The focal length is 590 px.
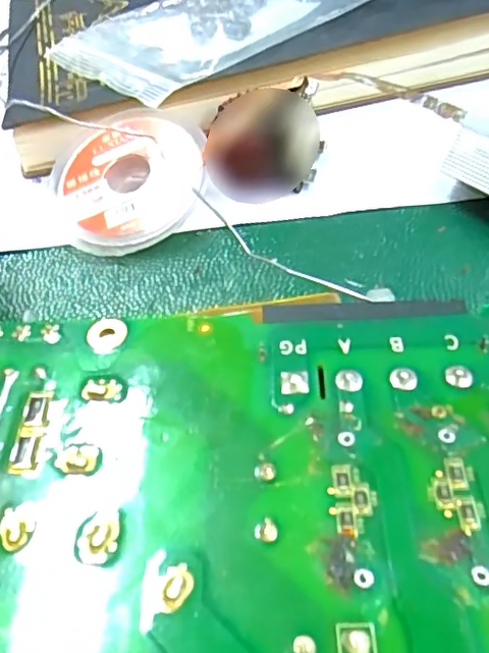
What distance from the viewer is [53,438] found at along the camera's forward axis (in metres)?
0.098

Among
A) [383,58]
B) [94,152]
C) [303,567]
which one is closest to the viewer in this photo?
[303,567]

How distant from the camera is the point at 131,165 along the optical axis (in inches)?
7.43

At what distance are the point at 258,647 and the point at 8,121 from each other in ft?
0.595

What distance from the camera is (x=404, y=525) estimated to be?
0.084m

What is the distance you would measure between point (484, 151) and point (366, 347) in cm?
16.0

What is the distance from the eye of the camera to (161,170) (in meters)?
0.186

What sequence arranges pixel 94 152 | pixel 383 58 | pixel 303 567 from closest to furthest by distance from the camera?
pixel 303 567, pixel 94 152, pixel 383 58

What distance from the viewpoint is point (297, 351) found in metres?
0.107

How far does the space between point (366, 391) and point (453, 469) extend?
0.063 ft

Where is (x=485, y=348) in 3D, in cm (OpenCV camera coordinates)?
(4.3, 0.4, 10.5)

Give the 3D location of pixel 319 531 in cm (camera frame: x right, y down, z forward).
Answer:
(1.1, 3.0, 8.4)

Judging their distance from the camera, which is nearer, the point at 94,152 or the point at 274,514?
the point at 274,514

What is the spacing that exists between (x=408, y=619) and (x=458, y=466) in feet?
0.082

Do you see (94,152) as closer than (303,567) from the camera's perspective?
No

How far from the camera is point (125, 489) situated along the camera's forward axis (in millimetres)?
90

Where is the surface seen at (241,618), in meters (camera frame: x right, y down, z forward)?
(0.000, 0.039, 0.077)

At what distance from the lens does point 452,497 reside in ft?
0.284

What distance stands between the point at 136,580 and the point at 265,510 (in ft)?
0.068

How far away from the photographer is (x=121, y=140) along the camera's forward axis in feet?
0.632

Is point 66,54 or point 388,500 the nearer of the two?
point 388,500

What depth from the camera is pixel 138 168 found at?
0.618 ft

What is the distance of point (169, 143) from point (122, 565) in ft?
0.454
